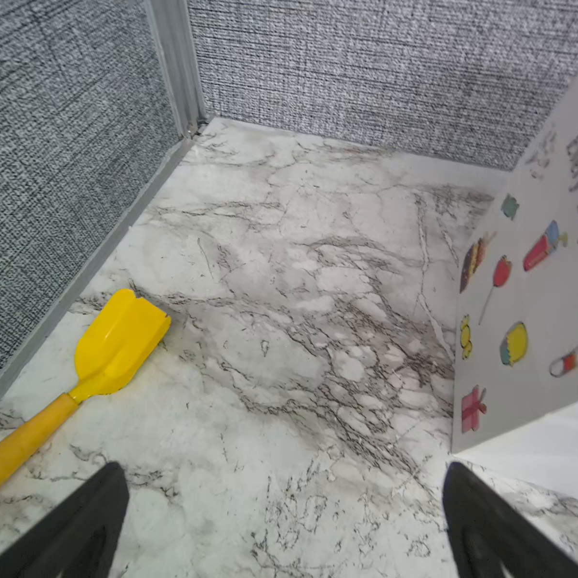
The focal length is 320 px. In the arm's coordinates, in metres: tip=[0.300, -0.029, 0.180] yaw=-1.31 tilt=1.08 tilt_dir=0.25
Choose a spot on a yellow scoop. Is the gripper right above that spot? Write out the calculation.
Yellow scoop: pixel (114, 345)
Spot straight below the gripper: (275, 517)
Gap right in the picture ≈ -0.148 m
Gap up in the picture ≈ 0.125 m
Picture right, in the arm's axes = (cos(yaw), sin(yaw)) = (cos(-1.31), sin(-1.31)) = (0.258, -0.966)
Picture up, in the arm's axes = (-sin(yaw), cos(yaw)) = (0.966, 0.258)
Move = gap right × picture right + gap up × picture up = -0.148 × (0.258, -0.966) + 0.125 × (0.966, 0.258) = (0.083, 0.175) m
Goal = tip + move = (0.300, -0.029) + (0.083, 0.175) = (0.383, 0.146) m
Length of the move = √(0.083² + 0.175²) = 0.194 m
Lined up (within 0.02 m)? 0.194 ≥ 0.02, so no
